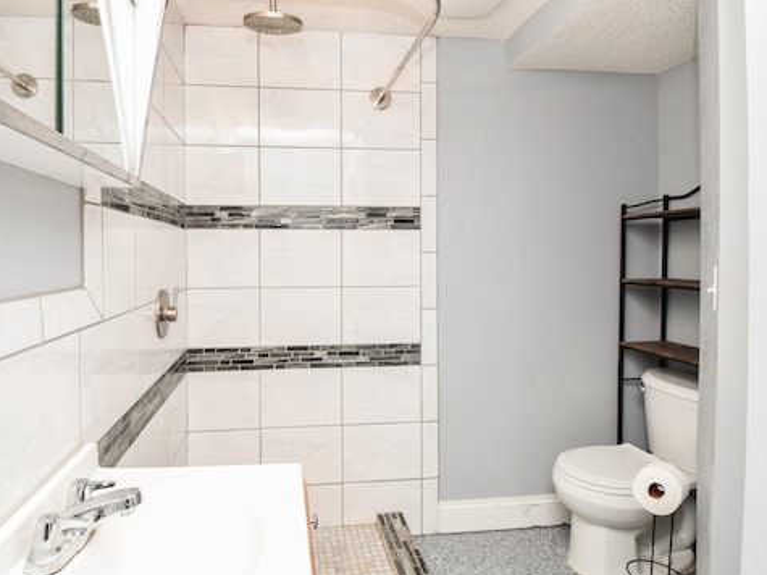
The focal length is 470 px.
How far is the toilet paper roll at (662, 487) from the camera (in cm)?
161.9
